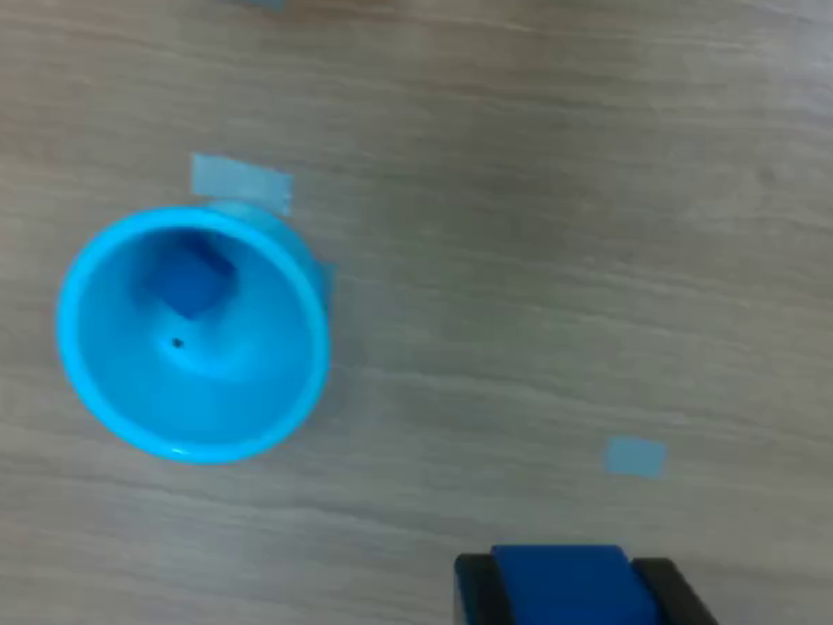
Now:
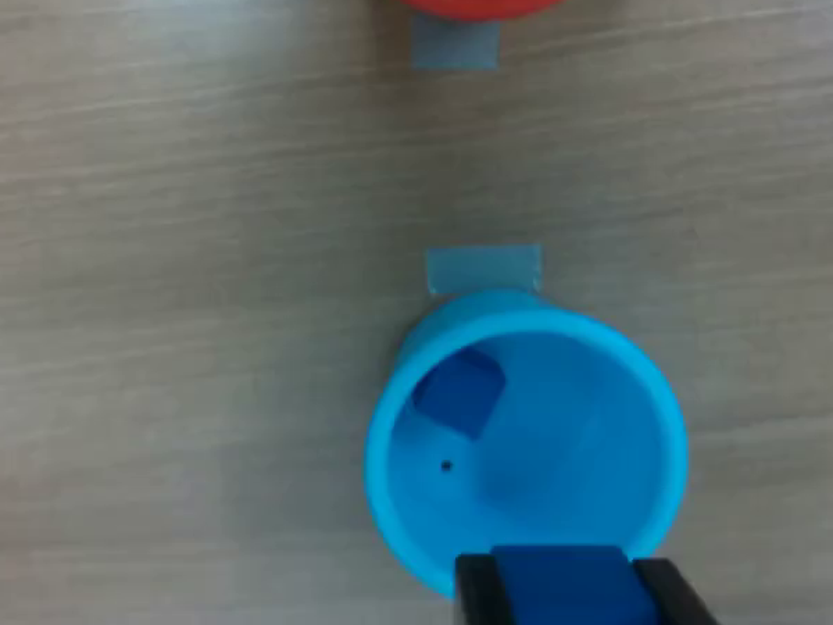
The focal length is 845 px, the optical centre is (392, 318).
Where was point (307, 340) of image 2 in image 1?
[74, 204]
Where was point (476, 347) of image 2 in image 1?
[216, 249]
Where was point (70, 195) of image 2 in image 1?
out of view
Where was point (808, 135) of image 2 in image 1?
[534, 144]
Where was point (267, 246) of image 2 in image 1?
[54, 111]
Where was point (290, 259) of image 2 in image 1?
[73, 128]
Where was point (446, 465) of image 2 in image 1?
[176, 344]
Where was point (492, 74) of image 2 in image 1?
[278, 15]
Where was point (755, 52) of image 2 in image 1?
[504, 60]
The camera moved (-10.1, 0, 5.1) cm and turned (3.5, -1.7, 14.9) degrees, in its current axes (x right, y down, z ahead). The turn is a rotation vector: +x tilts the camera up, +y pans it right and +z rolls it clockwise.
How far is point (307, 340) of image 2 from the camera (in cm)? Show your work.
Match in image 1: (74, 204)
Lens distortion: small
Without the rotation = (74, 204) rotated by (-3.5, 1.7, -14.9) degrees = (91, 338)
Disparity in x = 91 − 307 = -216 px
Pixels from centre = 91 − 392 = -301 px
Depth = (focal length × move right − pixels from centre × move ahead) ÷ disparity = (845 × (-10.1) − (-301) × 5.1) ÷ (-216) = (-8534.5 − (-1535.1)) ÷ (-216) = -6999.4 ÷ (-216) = 32.4 cm
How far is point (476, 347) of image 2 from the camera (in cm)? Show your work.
Match in image 1: (216, 249)
Lens distortion: small
Without the rotation = (216, 249) rotated by (-3.5, 1.7, -14.9) degrees = (237, 344)
Disparity in x = 237 − 476 = -239 px
Pixels from centre = 237 − 392 = -155 px
Depth = (focal length × move right − pixels from centre × move ahead) ÷ disparity = (845 × (-10.1) − (-155) × 5.1) ÷ (-239) = (-8534.5 − (-790.5)) ÷ (-239) = -7744 ÷ (-239) = 32.4 cm
